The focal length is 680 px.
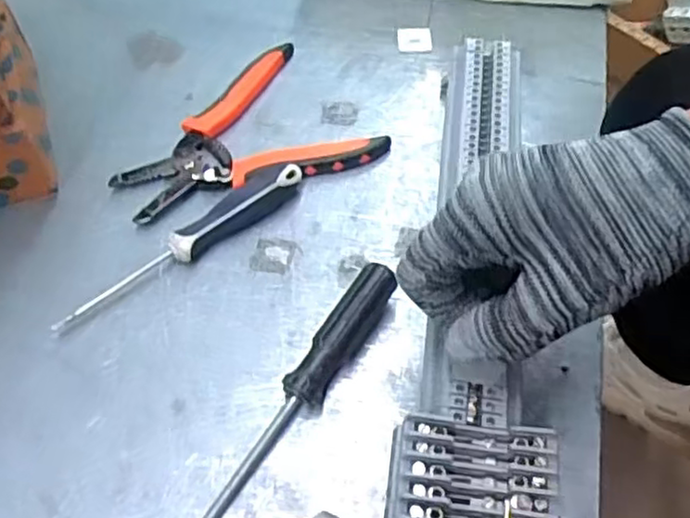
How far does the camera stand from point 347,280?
0.38 m

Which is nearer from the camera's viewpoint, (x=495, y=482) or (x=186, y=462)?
(x=495, y=482)

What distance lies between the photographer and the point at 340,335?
33.7 cm

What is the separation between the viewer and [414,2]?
51.8cm

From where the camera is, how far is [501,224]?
0.828 ft

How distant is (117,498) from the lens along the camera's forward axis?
31.6 centimetres

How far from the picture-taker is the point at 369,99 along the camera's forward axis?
461 mm

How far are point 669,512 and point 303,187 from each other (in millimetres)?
592

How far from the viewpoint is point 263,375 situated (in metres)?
0.35

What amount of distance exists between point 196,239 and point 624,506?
60.7cm

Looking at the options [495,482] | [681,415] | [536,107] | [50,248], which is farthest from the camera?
[681,415]

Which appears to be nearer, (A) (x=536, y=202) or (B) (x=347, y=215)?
(A) (x=536, y=202)

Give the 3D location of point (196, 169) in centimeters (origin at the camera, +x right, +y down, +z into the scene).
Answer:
(-9.2, -5.5, 41.7)

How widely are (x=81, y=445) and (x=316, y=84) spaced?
276 millimetres

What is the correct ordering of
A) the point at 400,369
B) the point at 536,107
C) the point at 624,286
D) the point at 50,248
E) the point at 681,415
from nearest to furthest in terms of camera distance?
1. the point at 624,286
2. the point at 400,369
3. the point at 50,248
4. the point at 536,107
5. the point at 681,415

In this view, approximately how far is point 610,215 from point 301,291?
0.18m

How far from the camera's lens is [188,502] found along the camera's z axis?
0.31 m

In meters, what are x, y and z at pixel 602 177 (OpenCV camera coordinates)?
(0.093, -0.029, 0.243)

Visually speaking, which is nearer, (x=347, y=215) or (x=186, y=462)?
(x=186, y=462)

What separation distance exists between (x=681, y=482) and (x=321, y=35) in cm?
62.5

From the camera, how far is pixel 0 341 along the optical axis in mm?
362

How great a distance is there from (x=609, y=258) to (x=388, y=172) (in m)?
0.20

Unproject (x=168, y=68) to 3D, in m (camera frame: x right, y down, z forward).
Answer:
(-0.127, -0.137, 0.484)
